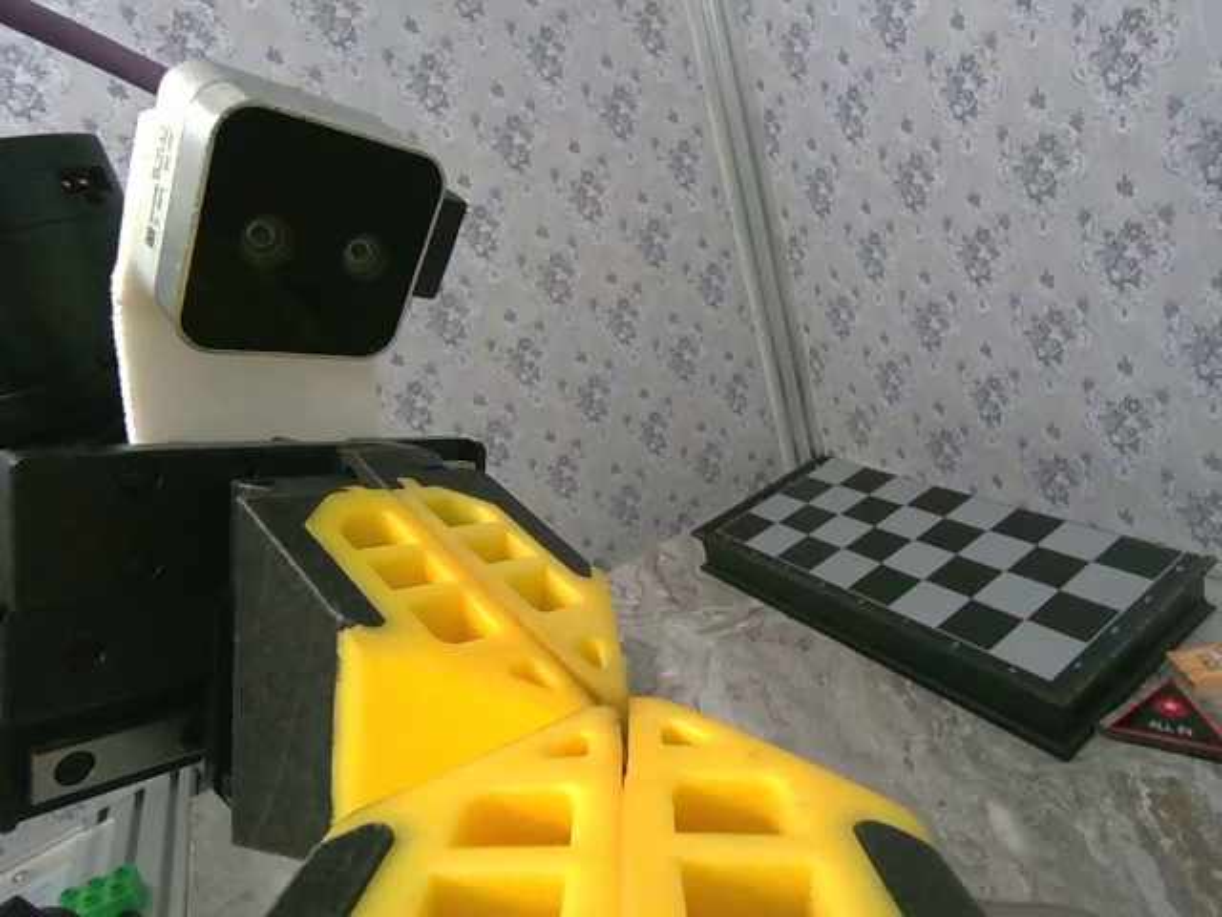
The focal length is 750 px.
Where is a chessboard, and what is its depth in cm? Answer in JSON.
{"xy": [1028, 616], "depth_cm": 49.4}
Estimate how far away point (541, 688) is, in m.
0.10
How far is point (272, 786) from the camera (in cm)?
11.3
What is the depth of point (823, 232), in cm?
76.0
